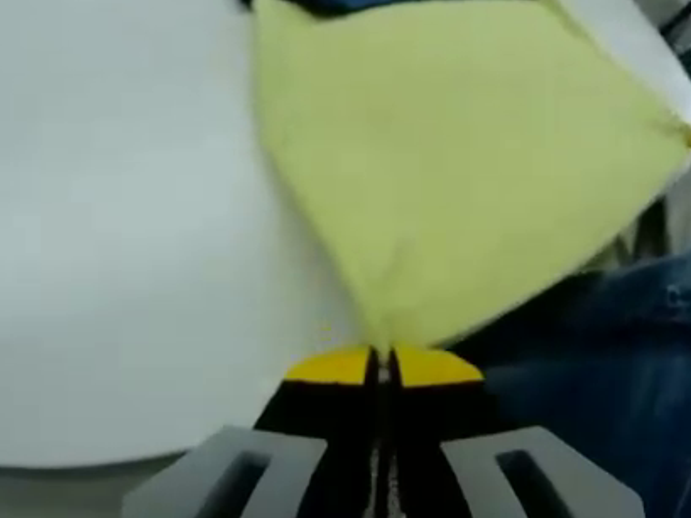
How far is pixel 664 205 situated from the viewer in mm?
614

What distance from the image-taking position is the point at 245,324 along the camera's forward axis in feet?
0.516

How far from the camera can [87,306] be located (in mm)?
142

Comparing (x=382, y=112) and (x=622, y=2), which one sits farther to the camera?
(x=622, y=2)

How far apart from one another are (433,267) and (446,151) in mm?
78

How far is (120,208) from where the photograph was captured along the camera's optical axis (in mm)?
154

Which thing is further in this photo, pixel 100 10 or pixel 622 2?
pixel 622 2

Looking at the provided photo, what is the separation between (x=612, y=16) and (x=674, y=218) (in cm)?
56.1

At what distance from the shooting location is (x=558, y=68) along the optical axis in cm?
24.2

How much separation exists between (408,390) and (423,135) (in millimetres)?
153

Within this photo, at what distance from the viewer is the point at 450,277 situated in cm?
15.7

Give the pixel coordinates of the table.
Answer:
[44, 186]

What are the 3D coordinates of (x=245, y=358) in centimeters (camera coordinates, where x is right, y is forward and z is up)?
(-4.5, 15.4, -4.6)

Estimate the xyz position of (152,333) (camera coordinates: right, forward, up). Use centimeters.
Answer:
(-8.9, 14.7, -3.8)

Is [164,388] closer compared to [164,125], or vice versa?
[164,388]

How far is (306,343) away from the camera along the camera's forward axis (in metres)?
0.161

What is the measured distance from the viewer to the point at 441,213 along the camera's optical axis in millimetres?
178

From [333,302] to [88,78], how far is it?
0.660ft

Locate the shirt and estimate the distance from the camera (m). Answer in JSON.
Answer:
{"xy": [450, 161], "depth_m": 0.194}
